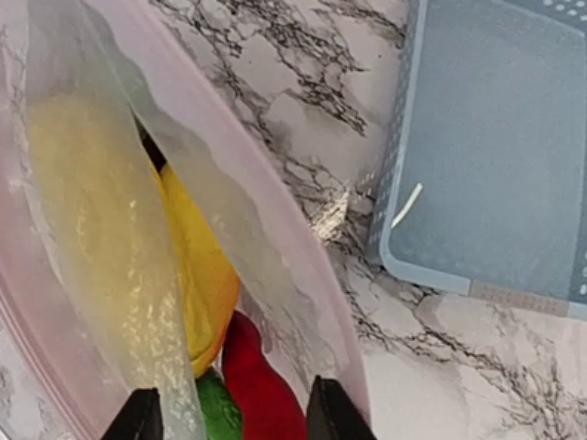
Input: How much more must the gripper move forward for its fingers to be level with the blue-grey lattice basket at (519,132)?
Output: roughly 11.6 inches
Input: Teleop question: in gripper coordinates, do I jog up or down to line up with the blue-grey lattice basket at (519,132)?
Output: down
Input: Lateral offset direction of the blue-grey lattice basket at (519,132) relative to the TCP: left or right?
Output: right
